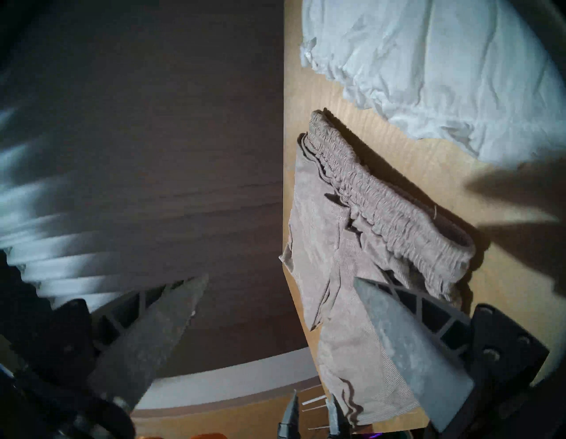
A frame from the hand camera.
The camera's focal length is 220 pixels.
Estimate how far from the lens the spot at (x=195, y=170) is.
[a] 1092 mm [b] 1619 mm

a

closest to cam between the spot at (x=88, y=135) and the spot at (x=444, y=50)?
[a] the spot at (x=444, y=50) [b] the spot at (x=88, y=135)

a

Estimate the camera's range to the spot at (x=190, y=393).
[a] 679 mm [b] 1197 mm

b

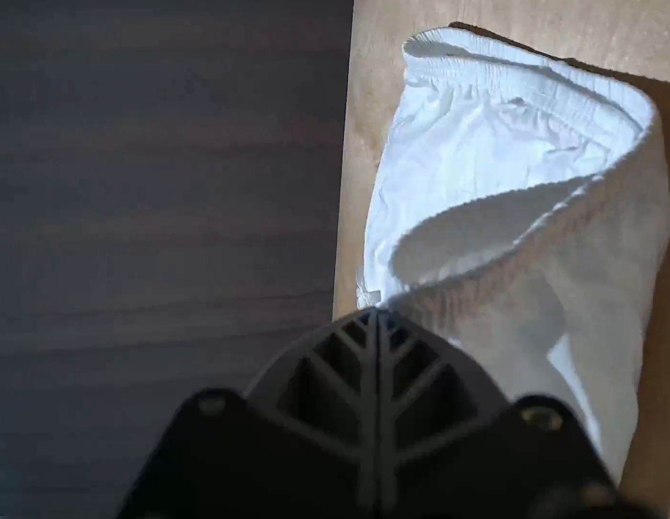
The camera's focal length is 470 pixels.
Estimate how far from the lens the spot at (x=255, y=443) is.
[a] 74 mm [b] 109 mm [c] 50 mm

a

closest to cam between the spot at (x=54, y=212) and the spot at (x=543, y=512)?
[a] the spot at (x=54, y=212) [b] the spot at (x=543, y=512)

b

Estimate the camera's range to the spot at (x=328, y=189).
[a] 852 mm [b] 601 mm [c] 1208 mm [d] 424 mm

c

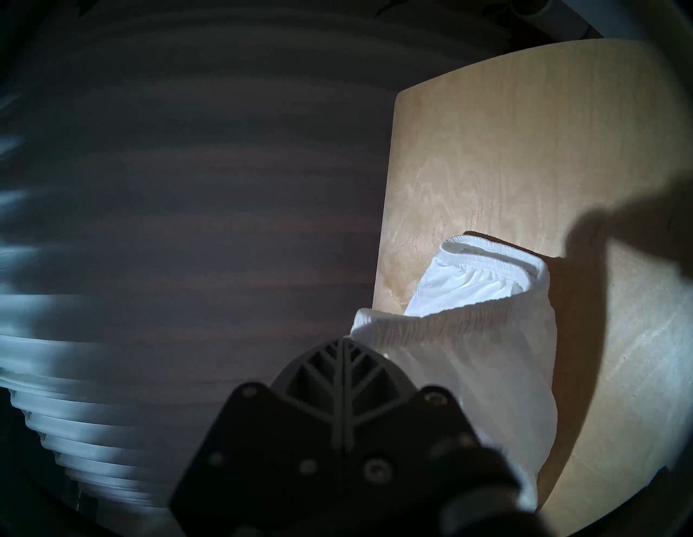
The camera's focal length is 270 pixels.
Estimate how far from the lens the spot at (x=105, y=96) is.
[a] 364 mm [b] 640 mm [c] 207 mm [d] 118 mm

b

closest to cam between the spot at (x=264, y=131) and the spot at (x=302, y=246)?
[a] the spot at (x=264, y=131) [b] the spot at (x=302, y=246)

a

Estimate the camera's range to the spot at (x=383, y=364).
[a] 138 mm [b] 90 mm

b

